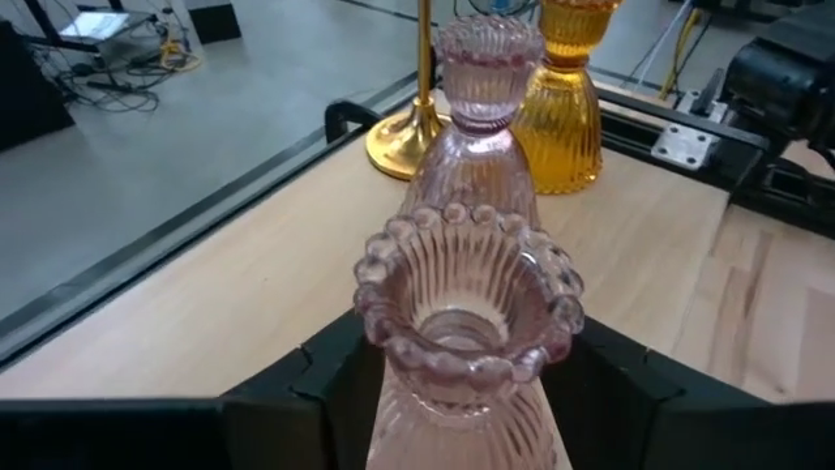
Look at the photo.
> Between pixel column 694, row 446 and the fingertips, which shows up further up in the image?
the fingertips
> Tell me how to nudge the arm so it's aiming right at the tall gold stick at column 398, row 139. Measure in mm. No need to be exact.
left by 23, up by 27
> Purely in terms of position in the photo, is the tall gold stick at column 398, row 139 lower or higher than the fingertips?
higher
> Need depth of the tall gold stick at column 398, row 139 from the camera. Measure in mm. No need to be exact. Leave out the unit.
242
